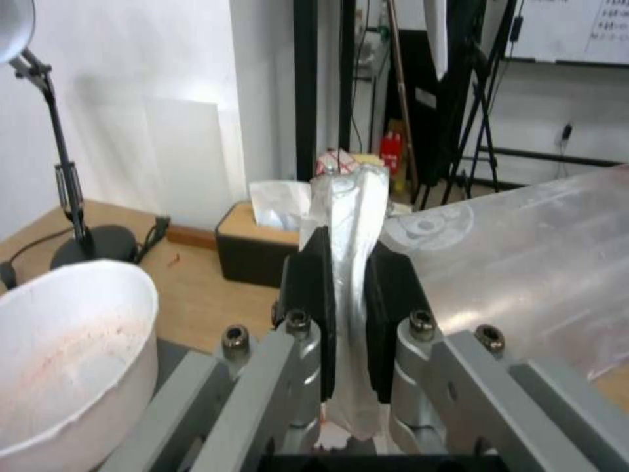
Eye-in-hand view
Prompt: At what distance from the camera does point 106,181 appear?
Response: 75 cm.

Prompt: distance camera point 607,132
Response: 217 cm.

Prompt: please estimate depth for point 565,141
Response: 227 cm.

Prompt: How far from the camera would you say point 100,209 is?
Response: 76 cm.

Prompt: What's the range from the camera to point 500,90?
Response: 225 cm.

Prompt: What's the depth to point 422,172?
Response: 247 cm.

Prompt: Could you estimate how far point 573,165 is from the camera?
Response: 231 cm.

